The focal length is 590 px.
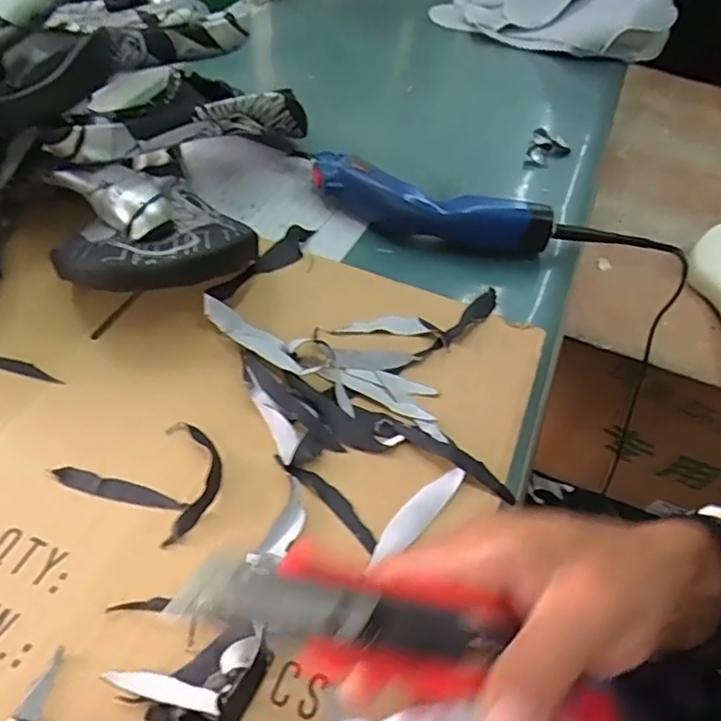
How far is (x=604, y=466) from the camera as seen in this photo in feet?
3.40

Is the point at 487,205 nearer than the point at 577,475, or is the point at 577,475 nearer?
the point at 487,205

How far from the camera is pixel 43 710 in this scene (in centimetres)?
26.3

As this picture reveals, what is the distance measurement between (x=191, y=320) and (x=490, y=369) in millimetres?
221

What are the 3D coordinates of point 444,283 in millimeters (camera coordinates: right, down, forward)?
(77, -71, 542)

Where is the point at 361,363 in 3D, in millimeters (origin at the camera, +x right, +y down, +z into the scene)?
(1, 2, 404)

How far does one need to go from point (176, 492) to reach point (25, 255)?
0.24 m

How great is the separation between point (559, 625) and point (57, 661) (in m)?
0.23

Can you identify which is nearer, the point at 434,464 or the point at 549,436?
the point at 434,464

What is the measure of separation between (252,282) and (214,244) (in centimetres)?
7.6

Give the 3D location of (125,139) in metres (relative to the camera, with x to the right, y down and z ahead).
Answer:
(-0.176, -0.165, 0.438)

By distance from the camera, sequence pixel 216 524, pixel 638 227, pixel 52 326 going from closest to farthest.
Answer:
1. pixel 216 524
2. pixel 52 326
3. pixel 638 227

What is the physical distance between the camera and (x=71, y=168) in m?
0.44

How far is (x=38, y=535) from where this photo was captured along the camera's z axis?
316 mm

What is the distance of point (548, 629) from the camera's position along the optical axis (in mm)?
184

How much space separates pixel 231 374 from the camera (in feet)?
1.30

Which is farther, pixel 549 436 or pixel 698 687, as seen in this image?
pixel 549 436

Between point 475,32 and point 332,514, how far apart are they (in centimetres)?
81.6

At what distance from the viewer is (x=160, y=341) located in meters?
0.41

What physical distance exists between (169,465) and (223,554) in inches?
2.59

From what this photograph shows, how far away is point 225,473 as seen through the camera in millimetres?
347

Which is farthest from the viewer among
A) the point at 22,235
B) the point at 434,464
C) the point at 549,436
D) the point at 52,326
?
the point at 549,436

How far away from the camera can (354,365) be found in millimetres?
404
